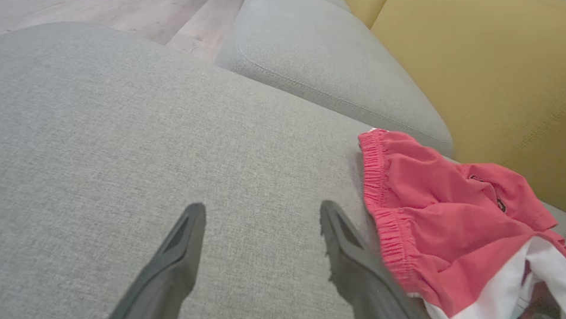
Which one is farther, camera-wise: point [503, 311] or point [49, 3]? Point [49, 3]
Could you estimate how far the garment at [434, 220] is from the camera? About 208 mm
Can you tell if point [263, 189] is more than 90 mm away from the camera? Answer yes or no. Yes
Is point [460, 138] further back in the scene than point [546, 254]? Answer yes or no. Yes
